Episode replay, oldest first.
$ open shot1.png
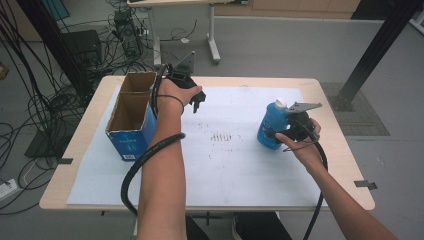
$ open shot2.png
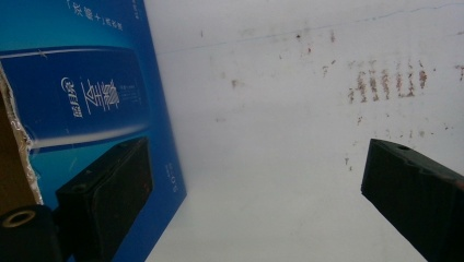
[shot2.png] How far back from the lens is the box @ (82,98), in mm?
approx. 132 millimeters
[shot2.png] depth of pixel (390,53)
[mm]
approx. 223 millimeters
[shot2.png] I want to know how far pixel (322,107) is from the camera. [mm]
approx. 241 millimeters
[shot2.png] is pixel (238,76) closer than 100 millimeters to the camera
nope
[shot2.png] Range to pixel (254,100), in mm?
approx. 246 millimeters
